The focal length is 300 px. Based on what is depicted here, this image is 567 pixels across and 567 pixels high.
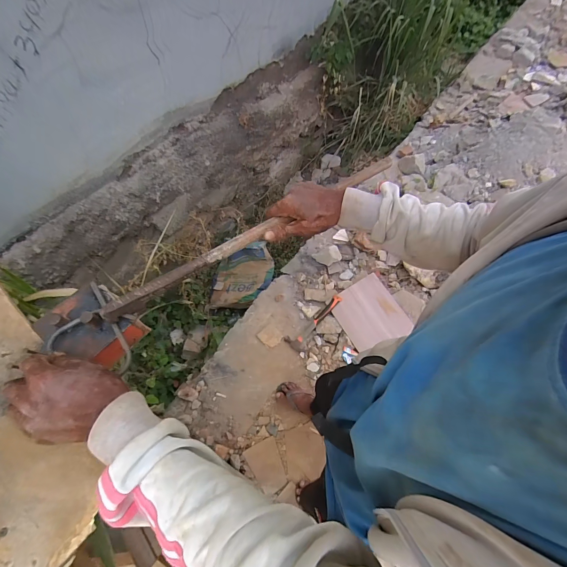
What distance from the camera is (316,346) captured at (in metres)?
1.438

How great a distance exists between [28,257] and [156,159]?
2.147ft

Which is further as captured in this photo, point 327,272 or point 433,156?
point 433,156

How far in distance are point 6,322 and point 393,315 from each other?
1.364m

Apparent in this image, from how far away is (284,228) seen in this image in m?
0.464

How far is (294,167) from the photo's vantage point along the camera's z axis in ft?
7.952

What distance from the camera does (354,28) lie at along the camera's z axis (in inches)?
84.36

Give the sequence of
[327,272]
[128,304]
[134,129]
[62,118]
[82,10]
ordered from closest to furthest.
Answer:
[128,304] → [82,10] → [62,118] → [134,129] → [327,272]

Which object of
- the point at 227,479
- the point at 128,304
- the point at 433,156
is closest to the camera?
the point at 227,479

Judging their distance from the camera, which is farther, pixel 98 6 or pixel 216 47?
pixel 216 47

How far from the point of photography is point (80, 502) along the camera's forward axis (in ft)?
1.062

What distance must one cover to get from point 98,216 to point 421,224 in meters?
1.307

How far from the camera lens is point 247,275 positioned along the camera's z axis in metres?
1.954

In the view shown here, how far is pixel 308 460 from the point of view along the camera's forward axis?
122.7 cm

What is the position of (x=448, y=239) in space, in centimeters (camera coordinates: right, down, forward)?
(23.4, -6.2, 42.6)

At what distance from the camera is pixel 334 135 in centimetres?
253.9

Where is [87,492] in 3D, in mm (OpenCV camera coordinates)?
(-213, 228, 325)

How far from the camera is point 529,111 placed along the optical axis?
201.9 cm

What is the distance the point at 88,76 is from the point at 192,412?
4.209 ft

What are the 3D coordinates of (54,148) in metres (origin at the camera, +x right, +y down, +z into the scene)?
(-0.795, -0.467, 1.039)

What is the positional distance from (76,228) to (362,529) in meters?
1.372

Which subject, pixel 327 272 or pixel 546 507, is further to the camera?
pixel 327 272

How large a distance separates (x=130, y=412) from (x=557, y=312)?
359mm
